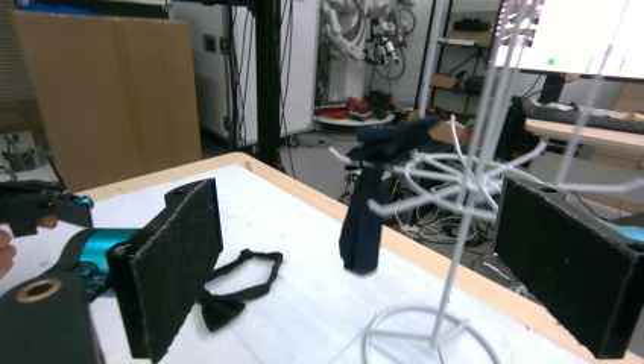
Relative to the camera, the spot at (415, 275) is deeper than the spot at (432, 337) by 132 mm.
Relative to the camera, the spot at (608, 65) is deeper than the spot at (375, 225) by 1078 mm.
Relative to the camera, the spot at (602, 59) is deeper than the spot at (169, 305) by 1240 mm.
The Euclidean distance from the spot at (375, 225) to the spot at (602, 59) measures 1612 mm.
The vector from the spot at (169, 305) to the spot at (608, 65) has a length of 1775 mm.
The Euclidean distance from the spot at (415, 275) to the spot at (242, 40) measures 1385 mm.
